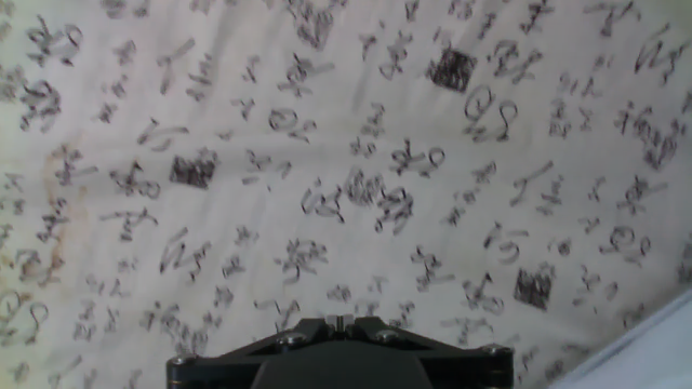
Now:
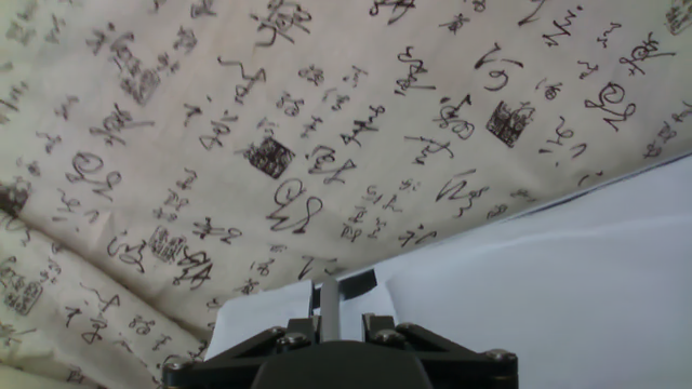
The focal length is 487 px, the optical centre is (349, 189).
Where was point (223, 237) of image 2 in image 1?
out of view
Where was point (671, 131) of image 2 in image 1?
out of view
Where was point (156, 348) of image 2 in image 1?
out of view
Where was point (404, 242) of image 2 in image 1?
out of view
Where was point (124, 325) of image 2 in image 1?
out of view
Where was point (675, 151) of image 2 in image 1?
out of view
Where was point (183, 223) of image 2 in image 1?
out of view
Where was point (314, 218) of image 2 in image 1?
out of view
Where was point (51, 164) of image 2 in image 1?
out of view
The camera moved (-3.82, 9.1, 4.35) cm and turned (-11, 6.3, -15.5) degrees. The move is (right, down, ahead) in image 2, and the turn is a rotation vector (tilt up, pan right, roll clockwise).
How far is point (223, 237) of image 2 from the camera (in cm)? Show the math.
Match in image 1: out of view, so can't triangulate
Depth ~ 44.3 cm
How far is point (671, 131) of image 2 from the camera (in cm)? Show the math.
Match in image 1: out of view, so can't triangulate
Depth ~ 42.2 cm
